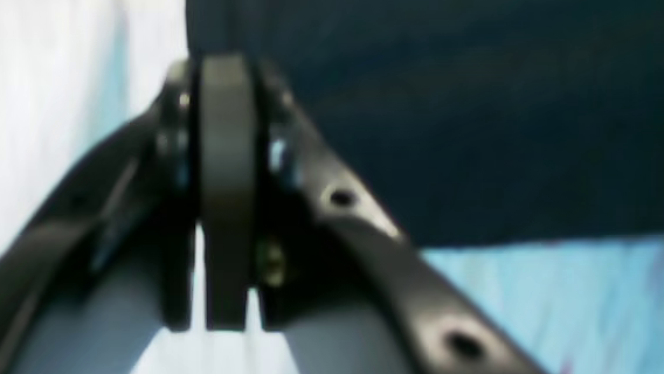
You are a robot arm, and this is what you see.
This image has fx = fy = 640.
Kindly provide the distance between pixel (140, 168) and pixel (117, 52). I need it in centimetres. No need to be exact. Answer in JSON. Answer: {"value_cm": 38}
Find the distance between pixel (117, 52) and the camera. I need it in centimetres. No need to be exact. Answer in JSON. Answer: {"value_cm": 44}
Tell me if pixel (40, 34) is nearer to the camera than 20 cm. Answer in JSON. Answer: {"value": false}
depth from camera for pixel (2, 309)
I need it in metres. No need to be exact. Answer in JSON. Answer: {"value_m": 0.06}
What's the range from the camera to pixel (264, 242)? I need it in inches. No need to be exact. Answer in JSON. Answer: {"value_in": 4}
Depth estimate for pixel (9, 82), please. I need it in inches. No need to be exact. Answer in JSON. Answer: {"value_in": 16}
